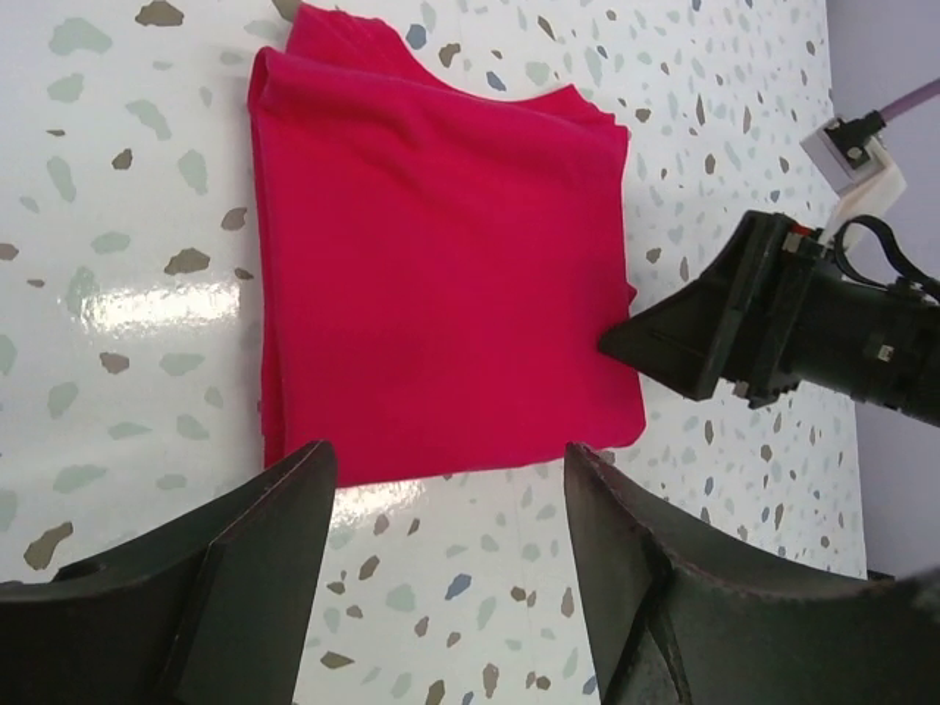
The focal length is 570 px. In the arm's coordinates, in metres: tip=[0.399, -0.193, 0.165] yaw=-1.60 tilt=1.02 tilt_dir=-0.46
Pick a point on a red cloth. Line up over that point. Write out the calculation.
Red cloth: at (442, 223)
Going straight down, the gripper lands at: (292, 421)
Error right in the image ≈ 0.078 m
Error up in the image ≈ 0.103 m
Image right, in the arm's axes = (cos(yaw), sin(yaw)) = (cos(-1.60), sin(-1.60)) = (-0.029, -1.000)
Image up, in the arm's axes = (-sin(yaw), cos(yaw)) = (1.000, -0.029)
Move = error right · image right + error up · image up = 0.078 · (-0.029, -1.000) + 0.103 · (1.000, -0.029) = (0.101, -0.081) m
New position = tip + move = (0.399, -0.193) + (0.101, -0.081) = (0.500, -0.274) m
Distance to move = √(0.101² + (-0.081)²) = 0.129 m
Lined up to begin with (within 0.02 m)? 0.129 ≥ 0.02, so no
